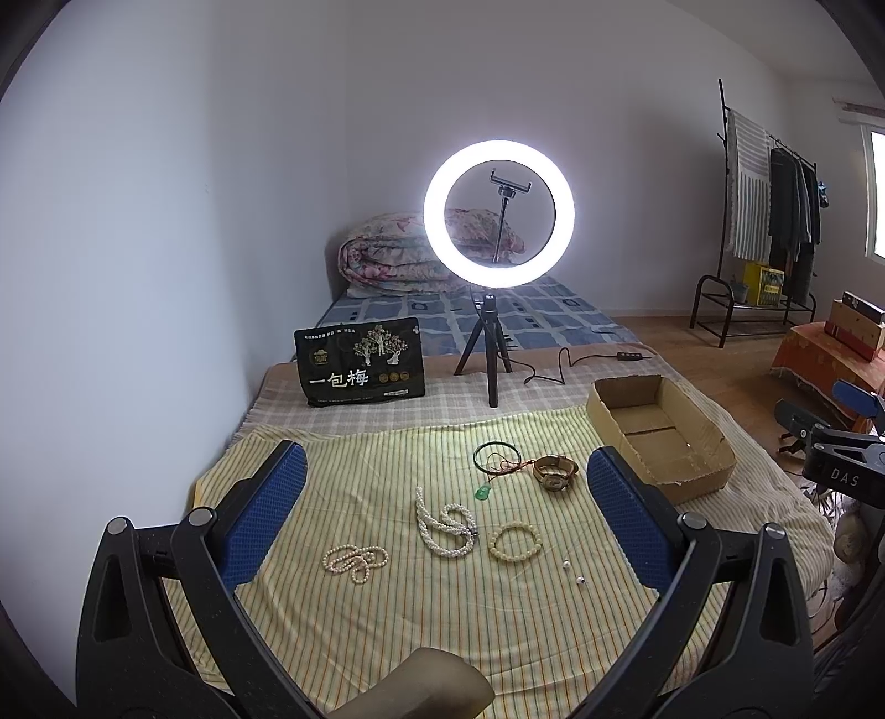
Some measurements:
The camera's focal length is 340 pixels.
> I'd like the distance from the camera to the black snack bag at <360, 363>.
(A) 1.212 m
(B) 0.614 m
B
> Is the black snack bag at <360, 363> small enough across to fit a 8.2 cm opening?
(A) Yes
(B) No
B
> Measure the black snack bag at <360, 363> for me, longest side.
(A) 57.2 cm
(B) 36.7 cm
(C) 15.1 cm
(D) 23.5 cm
D
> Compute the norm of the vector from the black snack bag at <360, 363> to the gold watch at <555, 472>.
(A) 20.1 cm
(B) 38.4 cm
B
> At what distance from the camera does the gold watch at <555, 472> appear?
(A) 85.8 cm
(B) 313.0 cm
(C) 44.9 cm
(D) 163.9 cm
C
